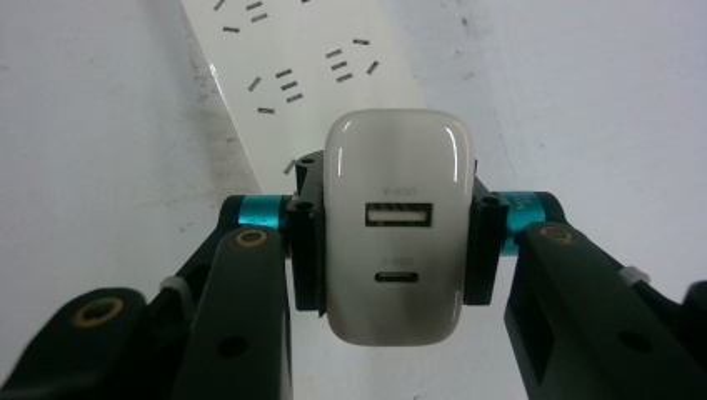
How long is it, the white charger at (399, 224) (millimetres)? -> 60
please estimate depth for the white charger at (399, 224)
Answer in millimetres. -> 90
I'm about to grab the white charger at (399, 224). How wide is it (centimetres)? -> 3.5
